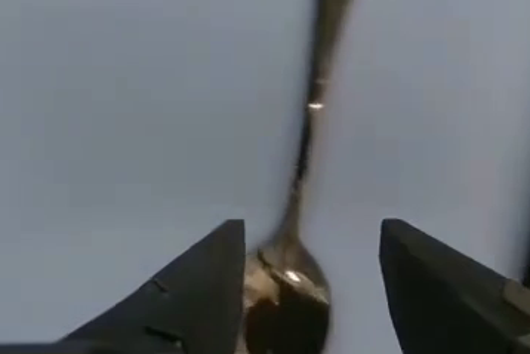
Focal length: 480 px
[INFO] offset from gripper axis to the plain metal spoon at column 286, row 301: Left: 0.01 m, then down: 0.05 m.
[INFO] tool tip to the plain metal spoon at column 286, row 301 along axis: 0.05 m.
